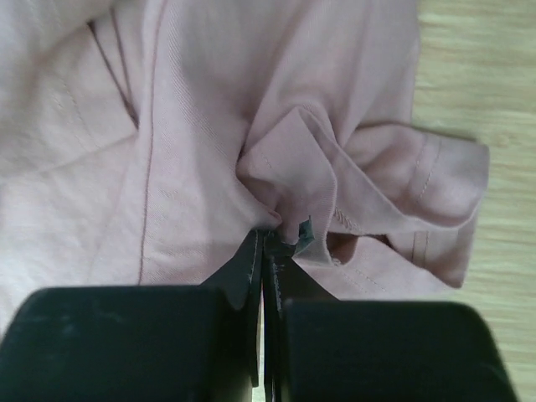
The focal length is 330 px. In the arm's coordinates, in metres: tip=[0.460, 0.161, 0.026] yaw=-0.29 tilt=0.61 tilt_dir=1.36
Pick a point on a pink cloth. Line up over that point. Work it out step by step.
Pink cloth: at (270, 105)
Going straight down, the gripper lands at: (264, 234)
Gap right in the image ≈ 0.003 m
Gap up in the image ≈ 0.059 m
Image right, in the arm's axes = (cos(yaw), sin(yaw)) = (cos(-0.29), sin(-0.29)) = (0.958, -0.286)
Image up, in the arm's axes = (-sin(yaw), cos(yaw)) = (0.286, 0.958)
Move = gap right × image right + gap up × image up = 0.003 × (0.958, -0.286) + 0.059 × (0.286, 0.958) = (0.020, 0.056) m
New position = tip + move = (0.460, 0.161) + (0.020, 0.056) = (0.480, 0.217) m
Distance to move = √(0.020² + 0.056²) = 0.059 m
Already lined up (within 0.02 m)? 0.059 ≥ 0.02, so no
